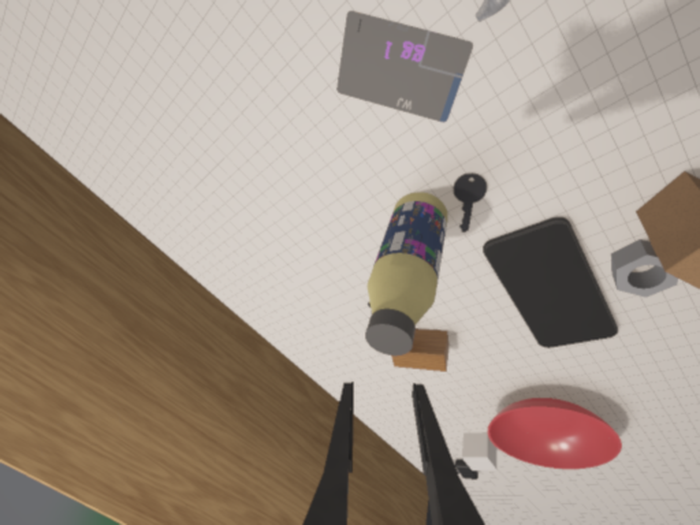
Which is closer to the camera if you compare the nut @ [644, 278] and the card @ [401, 66]?
Answer:
The nearer one is the card.
Estimate how far from the lens the point at [60, 319] is.
Answer:
I'd say 21.5in.
Which is nearest the camera out of the phone @ [551, 283] and the bowl @ [554, 434]?
Answer:
The phone, it seems.
Depth estimate for the key @ [469, 194], please.
Answer:
Somewhere near 12.2in.
